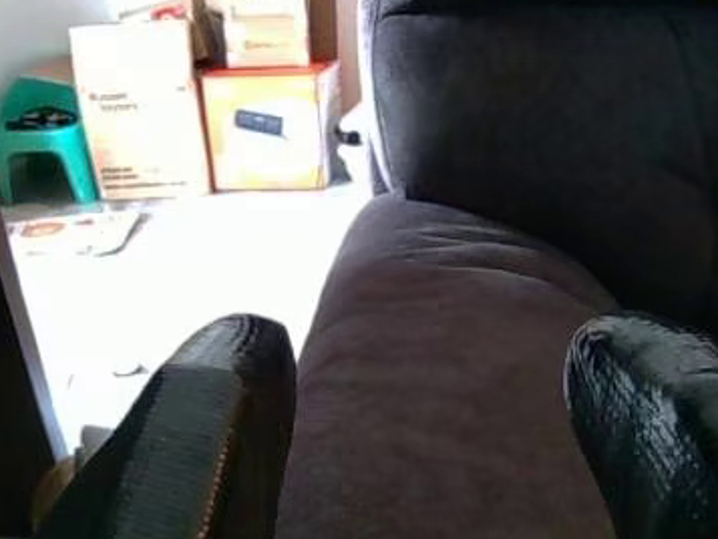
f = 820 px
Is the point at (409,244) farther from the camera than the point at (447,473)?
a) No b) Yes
b
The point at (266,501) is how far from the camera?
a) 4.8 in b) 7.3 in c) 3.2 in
c
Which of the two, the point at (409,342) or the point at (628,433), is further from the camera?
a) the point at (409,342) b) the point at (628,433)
a
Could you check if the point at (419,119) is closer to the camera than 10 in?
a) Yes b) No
b
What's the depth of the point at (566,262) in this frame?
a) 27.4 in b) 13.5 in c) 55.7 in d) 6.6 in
a
